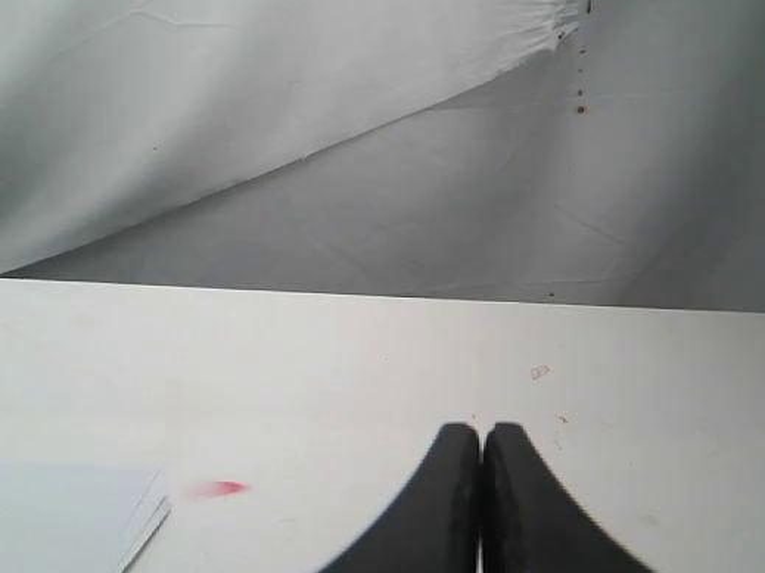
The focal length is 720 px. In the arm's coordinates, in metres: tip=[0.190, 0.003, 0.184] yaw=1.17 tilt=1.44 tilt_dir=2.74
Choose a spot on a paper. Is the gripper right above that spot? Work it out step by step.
Paper: at (77, 523)
Spot straight below the gripper: below the picture
Error right in the picture ≈ -0.205 m
Error up in the picture ≈ 0.206 m
Picture right, in the arm's axes = (cos(yaw), sin(yaw)) = (cos(1.17), sin(1.17)) = (0.390, 0.921)
Picture up, in the arm's axes = (-sin(yaw), cos(yaw)) = (-0.921, 0.390)
Move = error right * picture right + error up * picture up = -0.205 * (0.390, 0.921) + 0.206 * (-0.921, 0.390) = (-0.270, -0.108) m
Goal = tip + move = (0.190, 0.003) + (-0.270, -0.108) = (-0.080, -0.105) m
Distance to move = sqrt((-0.270)^2 + (-0.108)^2) = 0.291 m
Lined up (within 0.02 m)? 0.291 >= 0.02, so no
